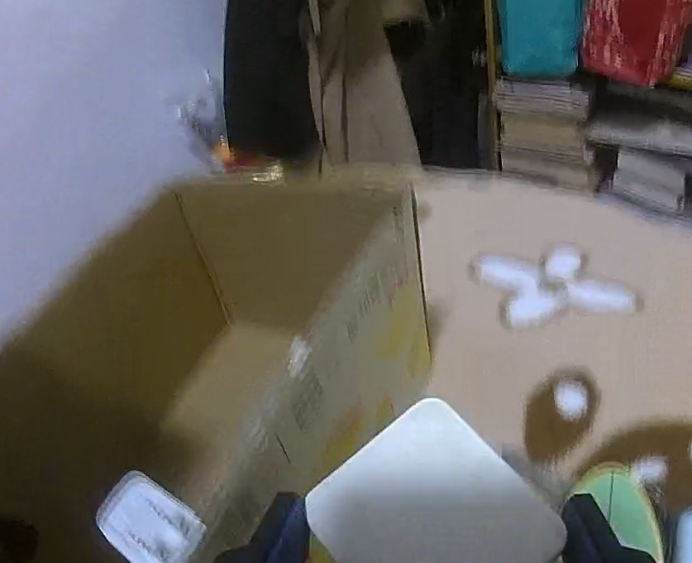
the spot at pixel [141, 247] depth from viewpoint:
25.0 cm.
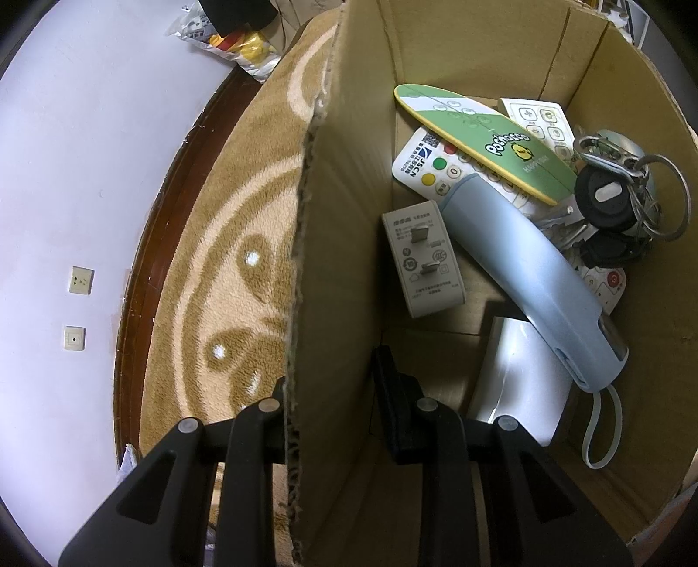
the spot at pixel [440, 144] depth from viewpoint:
12.5 cm.
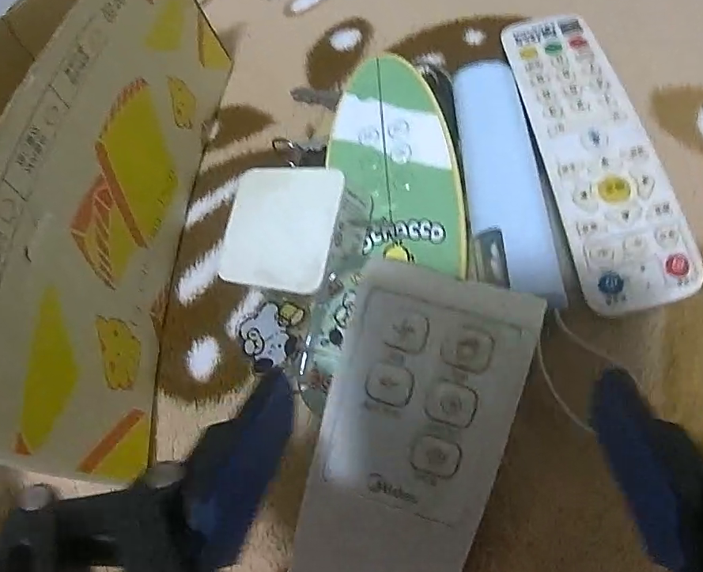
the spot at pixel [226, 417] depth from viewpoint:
17.4 cm.
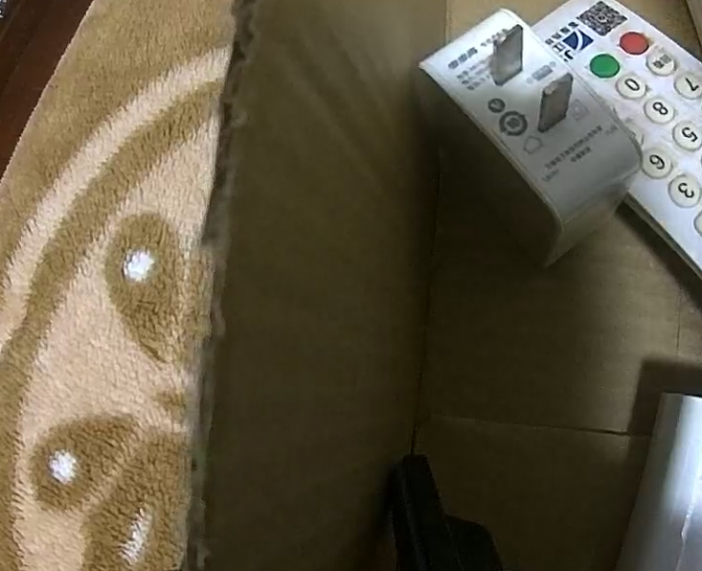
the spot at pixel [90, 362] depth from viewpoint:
18.6 cm.
